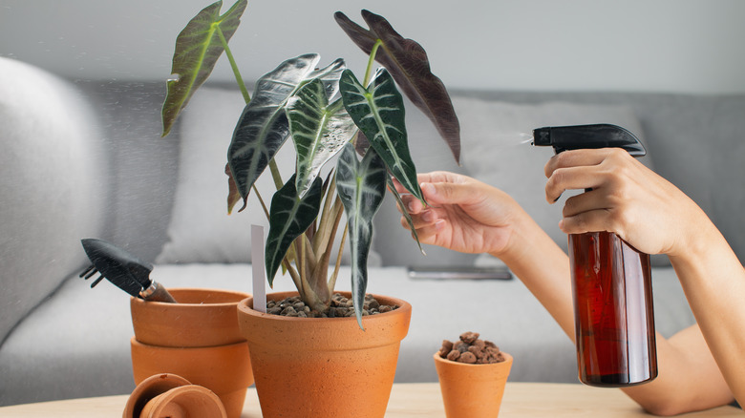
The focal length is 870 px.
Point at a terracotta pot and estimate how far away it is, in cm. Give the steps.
Pixel: (188, 319)
Endpoints: (132, 323), (235, 315)
Size in pixels = √((235 − 132)² + (323 − 315)²) = 103 px
Actual size ≈ 10.5 cm
Distance = focal length × actual size / size in pixels = 870 × 10.5 / 103 = 88.7 cm
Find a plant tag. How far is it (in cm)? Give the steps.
Pixel: (258, 268)
Endpoints: (256, 225), (260, 311)
Size in pixels = √((260 − 256)² + (311 − 225)²) = 86 px
Actual size ≈ 8.3 cm
Distance = focal length × actual size / size in pixels = 870 × 8.3 / 86 = 84.0 cm
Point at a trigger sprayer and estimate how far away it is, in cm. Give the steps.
Pixel: (607, 281)
Endpoints: (585, 126), (623, 386)
Size in pixels = √((623 − 585)² + (386 − 126)²) = 263 px
Actual size ≈ 24.4 cm
Distance = focal length × actual size / size in pixels = 870 × 24.4 / 263 = 80.7 cm
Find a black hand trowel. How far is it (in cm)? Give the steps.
Pixel: (122, 271)
Endpoints: (80, 241), (174, 303)
Size in pixels = √((174 − 80)² + (303 − 241)²) = 113 px
Actual size ≈ 11.1 cm
Distance = focal length × actual size / size in pixels = 870 × 11.1 / 113 = 85.5 cm
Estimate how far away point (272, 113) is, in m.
0.803
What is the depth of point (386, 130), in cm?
75.7
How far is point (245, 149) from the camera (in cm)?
77.1
